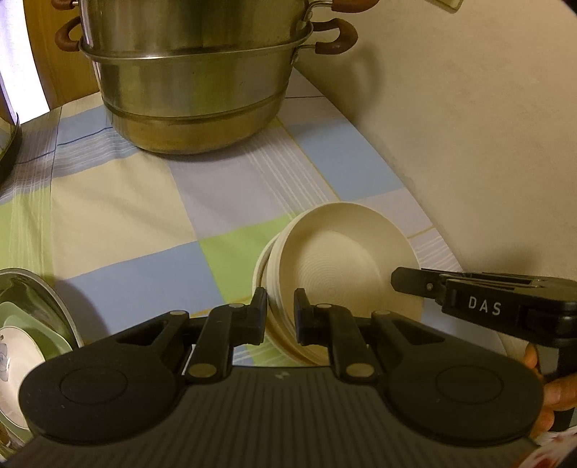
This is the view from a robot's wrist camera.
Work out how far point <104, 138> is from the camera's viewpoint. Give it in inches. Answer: 12 in
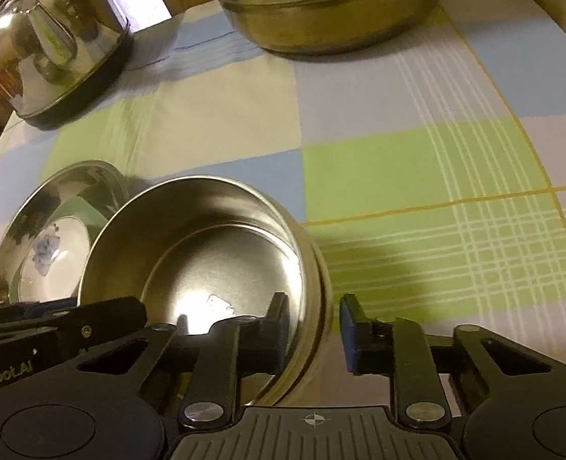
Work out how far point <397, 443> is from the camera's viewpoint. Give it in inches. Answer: 2 in
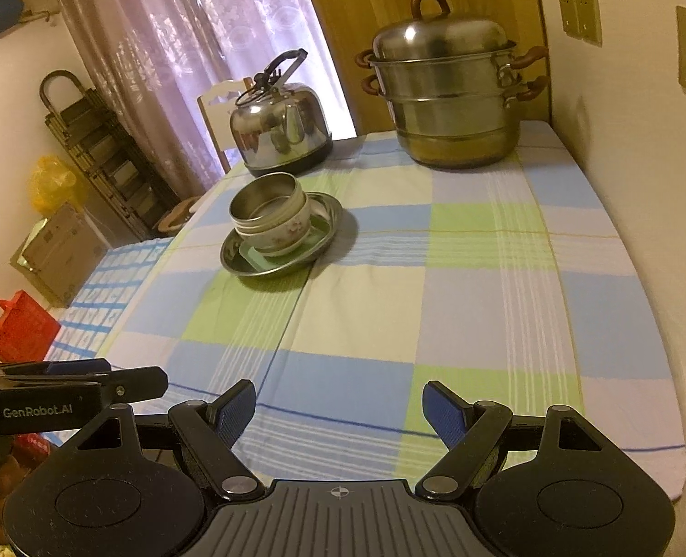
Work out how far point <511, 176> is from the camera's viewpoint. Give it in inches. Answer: 21 in
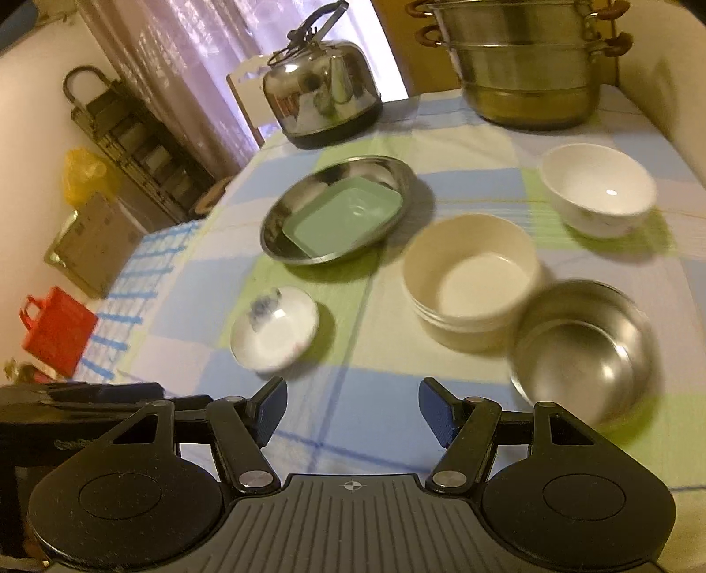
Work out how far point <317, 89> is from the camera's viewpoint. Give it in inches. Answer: 20 in
